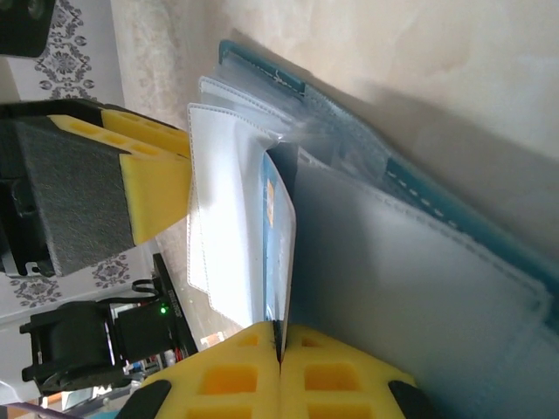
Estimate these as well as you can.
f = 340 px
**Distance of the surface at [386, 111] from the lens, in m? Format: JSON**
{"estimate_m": 0.075}

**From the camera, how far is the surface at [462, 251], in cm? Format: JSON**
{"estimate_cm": 6.2}

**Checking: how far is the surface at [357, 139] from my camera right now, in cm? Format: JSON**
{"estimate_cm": 8.2}

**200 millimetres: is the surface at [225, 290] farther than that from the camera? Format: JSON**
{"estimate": false}

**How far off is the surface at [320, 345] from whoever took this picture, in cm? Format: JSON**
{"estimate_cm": 7.8}

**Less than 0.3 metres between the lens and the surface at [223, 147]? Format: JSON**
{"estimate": true}

